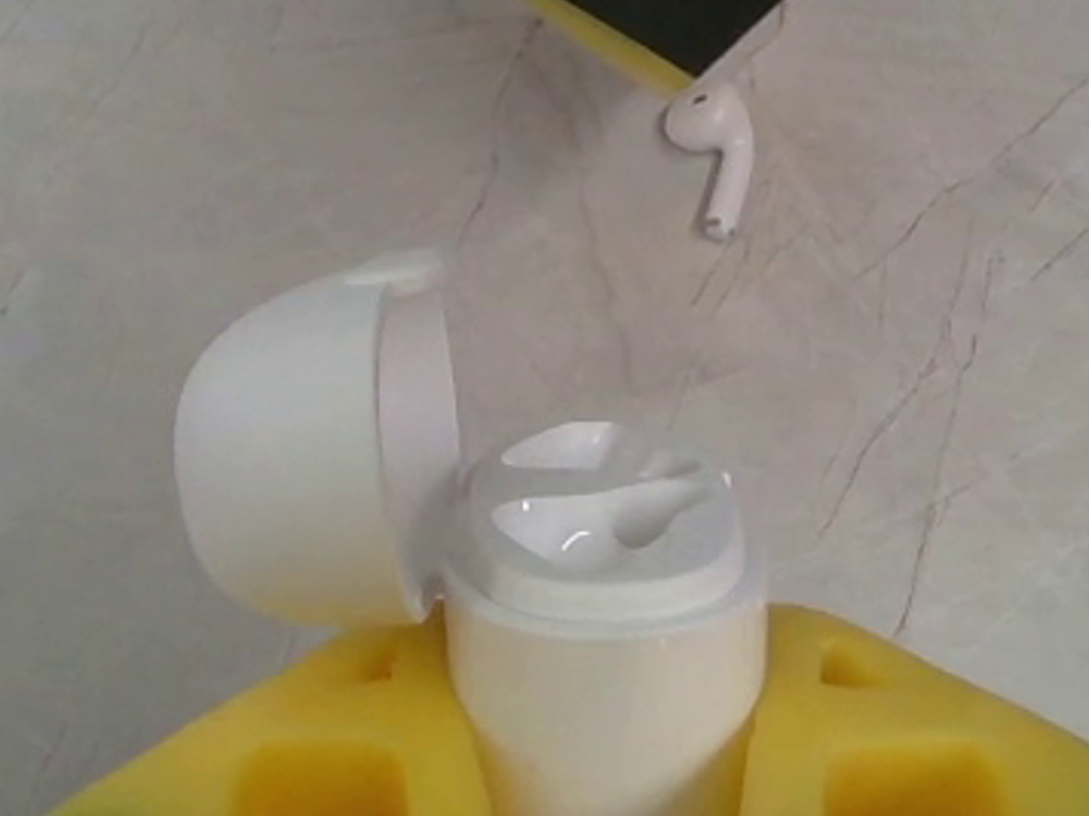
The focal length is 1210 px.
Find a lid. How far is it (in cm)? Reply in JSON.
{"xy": [313, 417], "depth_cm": 6.6}
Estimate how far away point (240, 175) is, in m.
0.248
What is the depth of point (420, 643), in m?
0.078
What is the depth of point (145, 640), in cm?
20.4
